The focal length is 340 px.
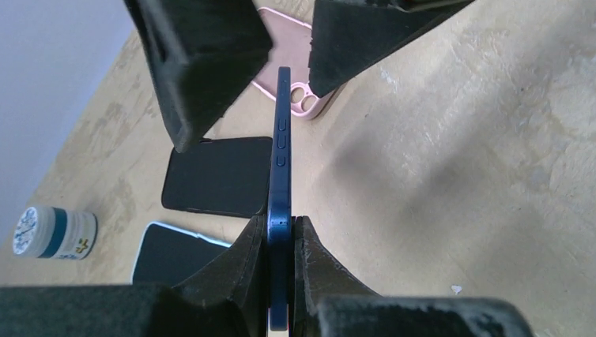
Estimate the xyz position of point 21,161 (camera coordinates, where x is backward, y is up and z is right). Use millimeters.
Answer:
(-611, 13, -498)

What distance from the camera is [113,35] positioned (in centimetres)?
58.1

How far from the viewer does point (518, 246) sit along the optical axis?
7.51 inches

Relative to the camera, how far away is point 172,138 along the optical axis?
0.122 meters

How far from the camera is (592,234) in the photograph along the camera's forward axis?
0.174m

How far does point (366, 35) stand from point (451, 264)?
14.9 cm

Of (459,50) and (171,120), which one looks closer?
(171,120)

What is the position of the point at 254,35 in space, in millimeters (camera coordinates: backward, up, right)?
(-66, 26, -9)

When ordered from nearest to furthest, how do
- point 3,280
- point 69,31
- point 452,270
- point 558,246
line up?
point 558,246
point 452,270
point 69,31
point 3,280

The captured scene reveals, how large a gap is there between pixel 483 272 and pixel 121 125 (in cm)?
48.9

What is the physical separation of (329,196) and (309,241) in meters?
0.162

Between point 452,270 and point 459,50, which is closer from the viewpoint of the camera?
point 452,270

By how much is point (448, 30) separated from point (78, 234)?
0.472 metres

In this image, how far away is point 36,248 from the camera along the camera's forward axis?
402 millimetres

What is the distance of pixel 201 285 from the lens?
75mm

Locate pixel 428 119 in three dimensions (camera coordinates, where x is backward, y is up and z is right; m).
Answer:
(-0.240, 0.035, 0.093)

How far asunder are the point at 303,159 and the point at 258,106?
86 mm

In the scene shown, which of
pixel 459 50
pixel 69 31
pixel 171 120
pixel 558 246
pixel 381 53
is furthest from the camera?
pixel 69 31

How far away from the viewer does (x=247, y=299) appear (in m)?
0.063

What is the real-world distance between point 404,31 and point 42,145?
70.0 cm

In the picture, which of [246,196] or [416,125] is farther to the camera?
[246,196]

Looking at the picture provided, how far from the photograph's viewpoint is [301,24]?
0.334 m

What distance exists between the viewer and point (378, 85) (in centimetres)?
27.0
